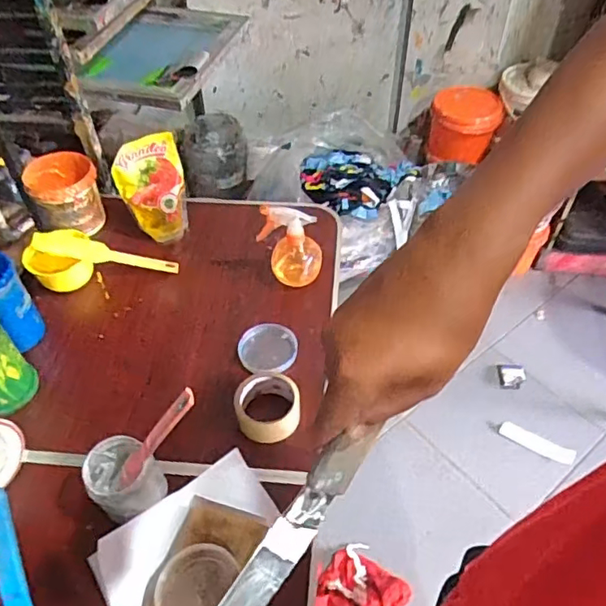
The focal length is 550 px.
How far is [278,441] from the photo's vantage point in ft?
2.57

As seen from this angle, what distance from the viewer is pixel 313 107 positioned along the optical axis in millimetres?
2126

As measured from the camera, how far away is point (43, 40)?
1100 millimetres

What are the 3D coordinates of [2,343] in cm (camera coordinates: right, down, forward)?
(-41.9, 5.6, 76.6)

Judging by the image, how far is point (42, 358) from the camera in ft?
2.97

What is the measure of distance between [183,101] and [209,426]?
75.8 centimetres

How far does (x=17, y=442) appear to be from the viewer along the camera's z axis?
786 mm

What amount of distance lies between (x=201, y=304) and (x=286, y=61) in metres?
1.34

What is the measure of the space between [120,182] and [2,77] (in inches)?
18.35

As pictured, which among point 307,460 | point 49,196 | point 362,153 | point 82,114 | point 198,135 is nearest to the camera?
point 307,460

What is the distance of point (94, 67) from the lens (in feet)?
4.26

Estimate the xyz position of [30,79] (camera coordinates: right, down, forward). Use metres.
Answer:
(-0.588, -0.483, 1.183)

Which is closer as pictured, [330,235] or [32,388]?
[32,388]

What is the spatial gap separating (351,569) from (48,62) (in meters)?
1.31

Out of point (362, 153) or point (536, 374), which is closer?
point (536, 374)

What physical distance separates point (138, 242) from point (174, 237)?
70mm

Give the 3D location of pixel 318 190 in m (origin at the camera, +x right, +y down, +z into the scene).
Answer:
(0.051, -0.360, 1.758)

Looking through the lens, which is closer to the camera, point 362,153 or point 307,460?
point 307,460

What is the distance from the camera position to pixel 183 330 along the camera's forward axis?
91.8 cm

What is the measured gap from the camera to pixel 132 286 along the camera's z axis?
3.251 ft

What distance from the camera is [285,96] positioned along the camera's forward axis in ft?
6.84

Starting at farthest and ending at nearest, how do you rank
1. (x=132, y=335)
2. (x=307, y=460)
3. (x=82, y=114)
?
(x=82, y=114) → (x=132, y=335) → (x=307, y=460)

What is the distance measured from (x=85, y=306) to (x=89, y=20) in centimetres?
57.4
